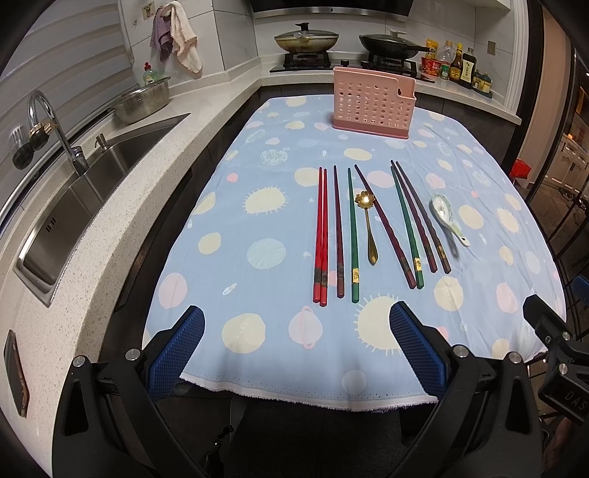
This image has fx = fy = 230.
From the lens, the surface at (322, 314) is about 8.7 inches away.
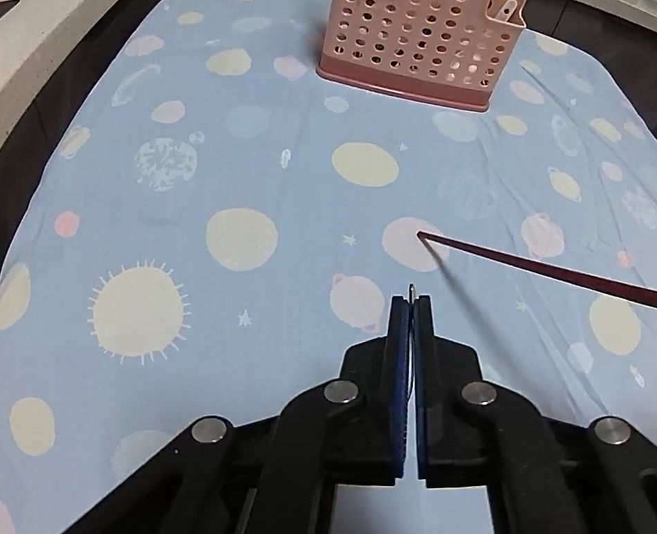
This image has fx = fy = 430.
From the lens, the surface at (188, 136) is about 12.7 inches away.
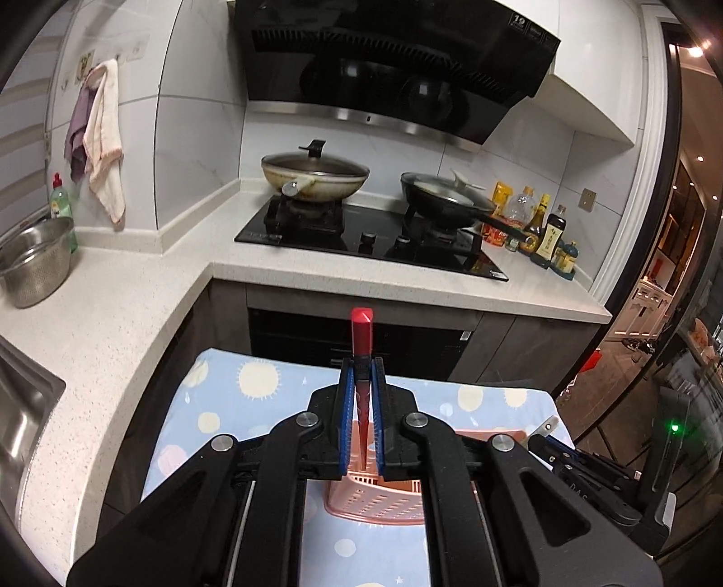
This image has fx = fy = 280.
From the lens, the surface at (478, 448) is about 2.6 inches away.
